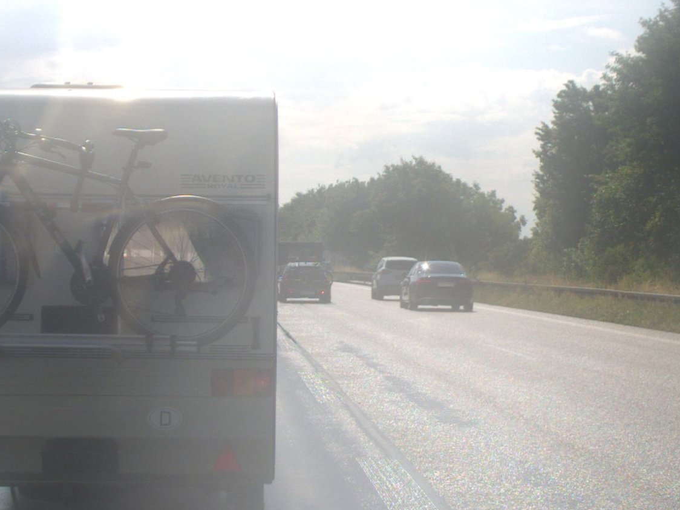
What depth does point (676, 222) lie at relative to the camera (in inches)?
2522

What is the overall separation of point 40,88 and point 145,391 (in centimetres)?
190

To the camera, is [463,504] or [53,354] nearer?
[53,354]

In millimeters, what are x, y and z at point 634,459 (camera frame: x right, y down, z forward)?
(2262, 1560, 16000)

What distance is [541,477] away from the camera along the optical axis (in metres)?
14.5

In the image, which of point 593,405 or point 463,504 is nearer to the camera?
point 463,504

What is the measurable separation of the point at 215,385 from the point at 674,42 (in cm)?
5204

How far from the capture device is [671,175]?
232ft

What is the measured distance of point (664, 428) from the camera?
19.0 meters

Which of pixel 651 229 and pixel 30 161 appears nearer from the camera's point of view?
pixel 30 161

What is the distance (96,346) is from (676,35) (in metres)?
52.6

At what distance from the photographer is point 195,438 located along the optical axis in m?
9.98

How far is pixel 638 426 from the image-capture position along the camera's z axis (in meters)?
19.1

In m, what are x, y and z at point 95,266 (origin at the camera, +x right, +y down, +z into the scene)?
(-1.15, 0.05, 9.72)

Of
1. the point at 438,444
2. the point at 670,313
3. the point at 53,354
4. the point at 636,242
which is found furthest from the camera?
the point at 636,242

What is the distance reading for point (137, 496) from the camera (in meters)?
10.3

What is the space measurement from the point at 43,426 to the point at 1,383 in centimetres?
30

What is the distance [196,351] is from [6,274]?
1013 mm

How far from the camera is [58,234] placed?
392 inches

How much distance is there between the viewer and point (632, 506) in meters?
12.9

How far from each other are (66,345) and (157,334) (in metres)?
0.46

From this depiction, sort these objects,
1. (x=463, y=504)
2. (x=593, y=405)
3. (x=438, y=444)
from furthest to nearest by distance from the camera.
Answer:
(x=593, y=405), (x=438, y=444), (x=463, y=504)

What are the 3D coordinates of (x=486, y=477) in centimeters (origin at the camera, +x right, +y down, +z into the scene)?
(102, 154, 1451)
